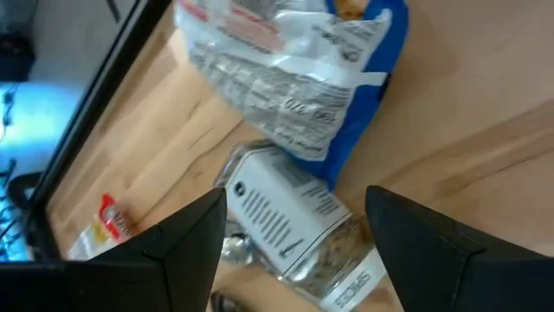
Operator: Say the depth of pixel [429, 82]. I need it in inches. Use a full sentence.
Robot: The range from the camera to pixel [429, 82] is 5.6 inches.
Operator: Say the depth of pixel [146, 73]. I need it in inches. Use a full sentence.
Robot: The range from the camera to pixel [146, 73] is 10.9 inches.
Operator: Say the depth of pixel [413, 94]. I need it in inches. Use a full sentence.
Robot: The range from the camera to pixel [413, 94] is 5.8 inches.
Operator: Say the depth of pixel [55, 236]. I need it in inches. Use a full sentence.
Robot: The range from the camera to pixel [55, 236] is 19.7 inches.
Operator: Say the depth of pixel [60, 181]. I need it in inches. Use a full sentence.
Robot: The range from the camera to pixel [60, 181] is 17.6 inches.
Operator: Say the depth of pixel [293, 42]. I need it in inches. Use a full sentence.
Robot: The range from the camera to pixel [293, 42] is 5.2 inches.
